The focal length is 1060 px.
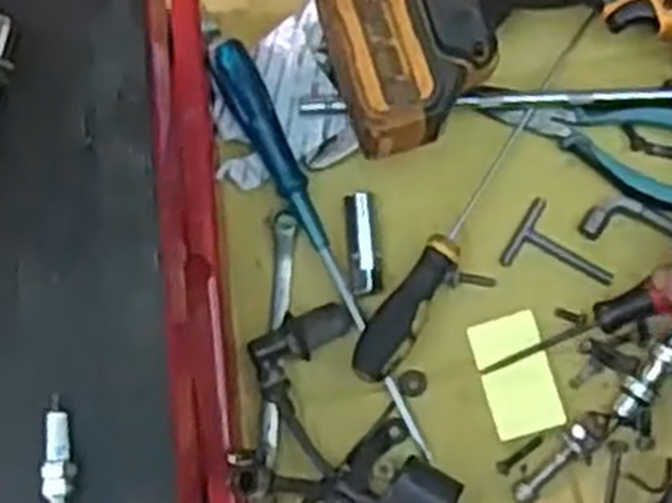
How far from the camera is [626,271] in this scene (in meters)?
0.648

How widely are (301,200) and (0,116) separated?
199 mm

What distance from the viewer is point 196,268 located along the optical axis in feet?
2.101

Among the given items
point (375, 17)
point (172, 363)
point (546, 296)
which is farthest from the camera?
point (546, 296)

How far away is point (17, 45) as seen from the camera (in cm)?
53.6

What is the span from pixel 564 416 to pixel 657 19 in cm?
24.4

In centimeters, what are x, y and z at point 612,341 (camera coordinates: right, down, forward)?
(16.9, 5.5, 64.4)

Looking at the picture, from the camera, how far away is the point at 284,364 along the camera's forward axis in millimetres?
680

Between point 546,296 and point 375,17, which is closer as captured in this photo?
point 375,17

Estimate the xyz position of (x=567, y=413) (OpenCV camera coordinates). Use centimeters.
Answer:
(14.1, 9.9, 64.2)

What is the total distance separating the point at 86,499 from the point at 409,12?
31.0 centimetres

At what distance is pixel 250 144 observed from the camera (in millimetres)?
684

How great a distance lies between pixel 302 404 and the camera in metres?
0.678

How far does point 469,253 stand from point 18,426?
29.3cm

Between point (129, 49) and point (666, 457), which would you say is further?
point (666, 457)

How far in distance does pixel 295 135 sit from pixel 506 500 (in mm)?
264

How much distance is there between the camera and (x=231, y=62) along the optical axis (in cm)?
67.0

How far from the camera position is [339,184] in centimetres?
68.0

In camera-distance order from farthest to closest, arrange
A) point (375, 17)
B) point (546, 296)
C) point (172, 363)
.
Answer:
point (546, 296)
point (375, 17)
point (172, 363)

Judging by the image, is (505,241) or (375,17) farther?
(505,241)

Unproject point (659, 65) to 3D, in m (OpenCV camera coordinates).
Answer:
(0.204, -0.117, 0.669)

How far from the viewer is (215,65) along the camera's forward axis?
674 millimetres

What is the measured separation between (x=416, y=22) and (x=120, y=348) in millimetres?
242
